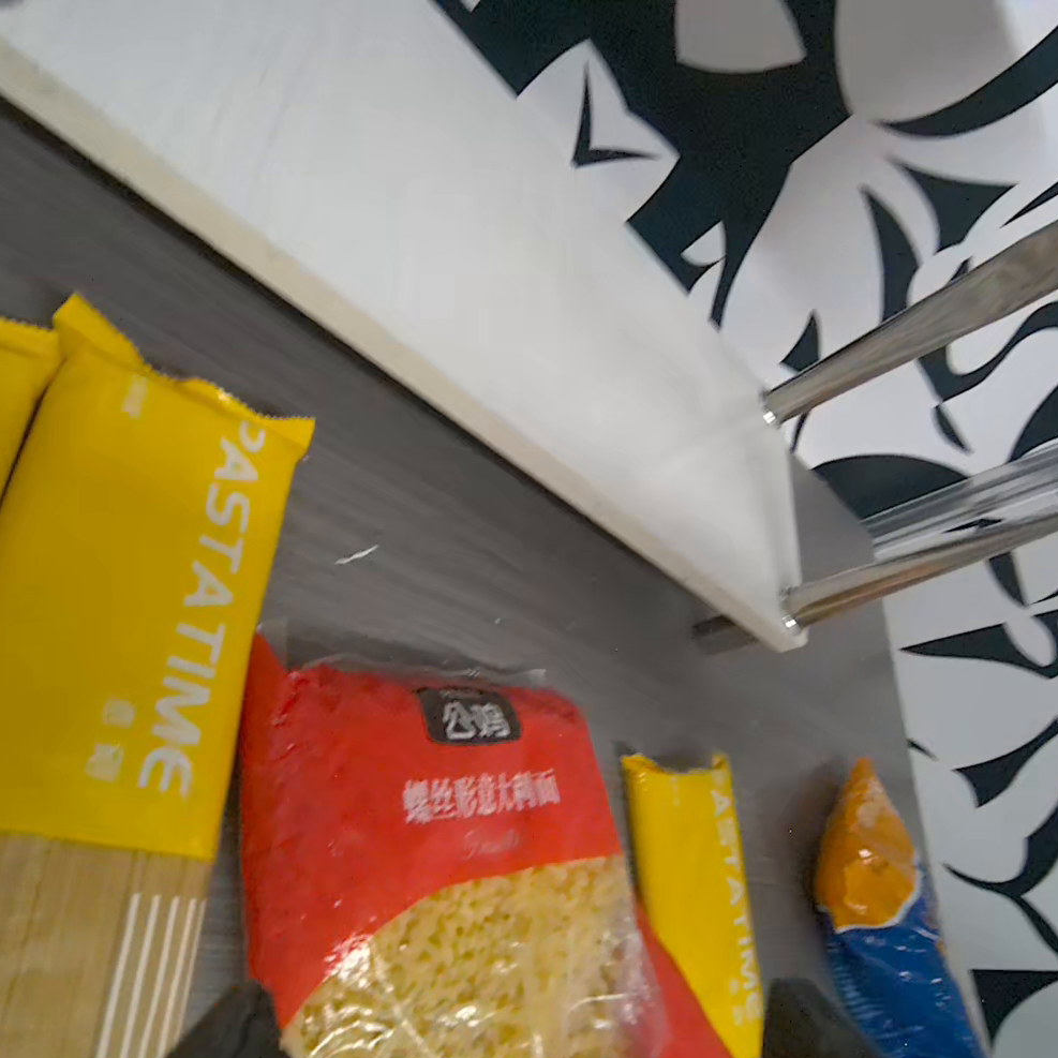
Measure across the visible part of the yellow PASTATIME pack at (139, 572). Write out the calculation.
True span ≈ 14.5 cm
Opposite edges: (51, 836), (204, 383)
Span in the image = √((204 - 51)² + (836 - 383)²) = 478 px
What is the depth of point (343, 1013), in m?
0.212
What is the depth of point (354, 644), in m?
0.298
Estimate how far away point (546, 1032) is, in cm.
25.5
